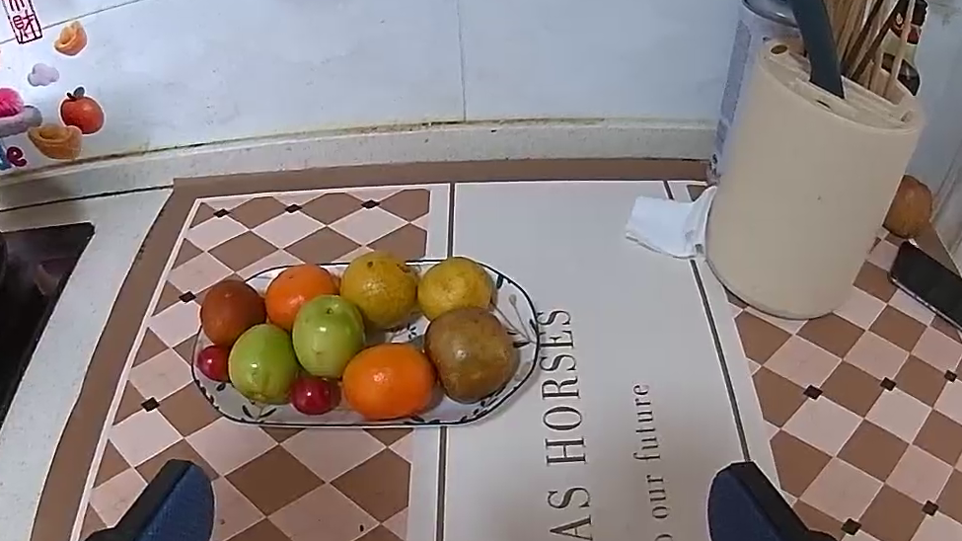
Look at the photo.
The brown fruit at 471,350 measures 56 mm across.
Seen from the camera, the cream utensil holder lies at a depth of 386 mm.
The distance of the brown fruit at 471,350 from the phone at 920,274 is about 477 mm.
